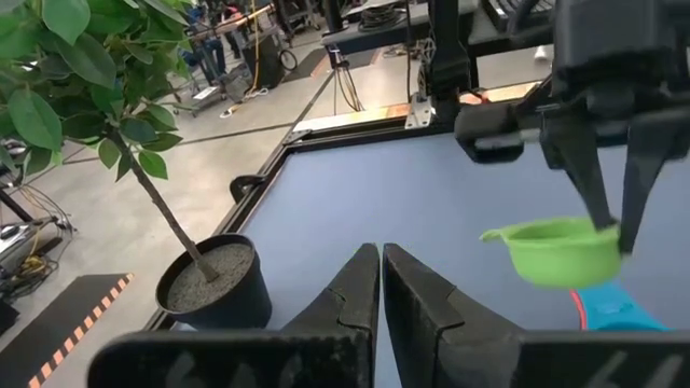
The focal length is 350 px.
Question: Distance from the jaw tips to the blue handle along the approach axis (mm)?
Answer: 135 mm forward.

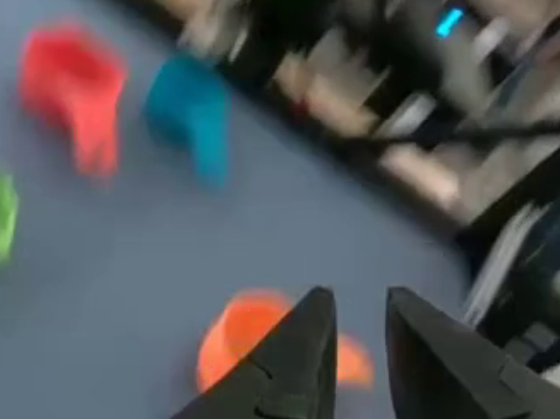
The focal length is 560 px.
Question: Distance from the jaw tips to the orange measuring cup at pixel (x=259, y=308) along the approach axis (mm)?
Answer: 253 mm forward.

